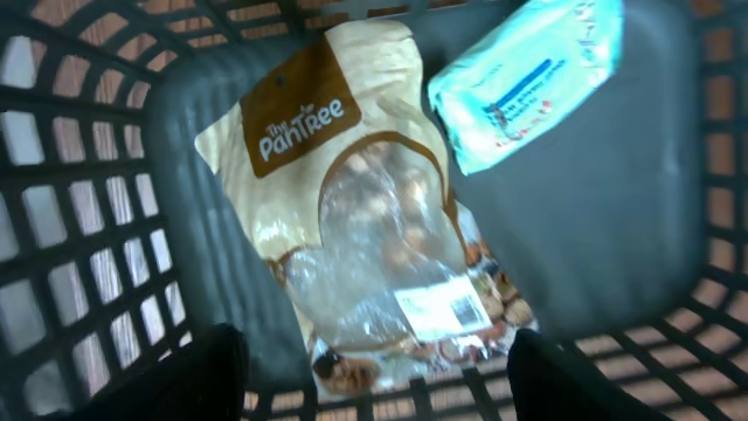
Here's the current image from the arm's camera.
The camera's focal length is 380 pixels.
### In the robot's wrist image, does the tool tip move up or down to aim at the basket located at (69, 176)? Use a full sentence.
Aiming the end effector at the basket located at (69, 176) requires, in the camera image, a move up.

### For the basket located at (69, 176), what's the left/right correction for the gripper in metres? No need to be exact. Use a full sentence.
Measured sideways from the fingers, the position of the basket located at (69, 176) is 0.14 m left.

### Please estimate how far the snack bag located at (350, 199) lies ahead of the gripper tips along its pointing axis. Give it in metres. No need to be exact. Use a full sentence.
Along the gripper's pointing direction, the snack bag located at (350, 199) lies ahead of the fingertips by 0.12 m.

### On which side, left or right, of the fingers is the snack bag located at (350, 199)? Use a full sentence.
To line up with the snack bag located at (350, 199), the gripper must shift left.

